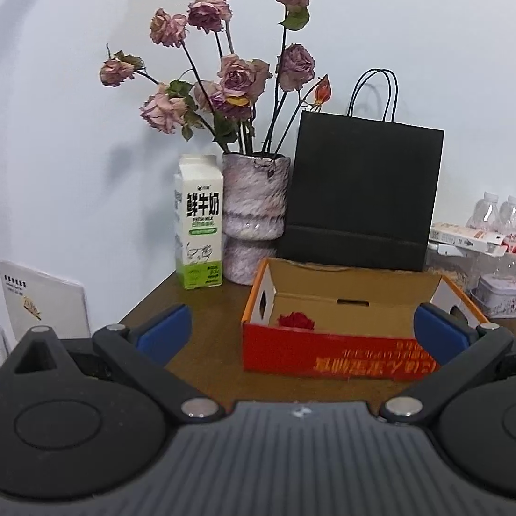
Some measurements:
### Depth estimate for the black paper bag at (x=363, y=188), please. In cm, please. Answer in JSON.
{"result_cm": 58.7}

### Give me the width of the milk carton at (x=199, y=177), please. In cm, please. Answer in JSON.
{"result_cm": 8.0}

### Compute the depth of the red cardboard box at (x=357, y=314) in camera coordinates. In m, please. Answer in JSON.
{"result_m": 0.577}

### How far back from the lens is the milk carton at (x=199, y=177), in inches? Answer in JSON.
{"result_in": 22.1}

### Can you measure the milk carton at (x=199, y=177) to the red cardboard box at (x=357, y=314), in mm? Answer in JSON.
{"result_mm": 353}

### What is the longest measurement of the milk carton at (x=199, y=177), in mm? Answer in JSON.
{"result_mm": 234}

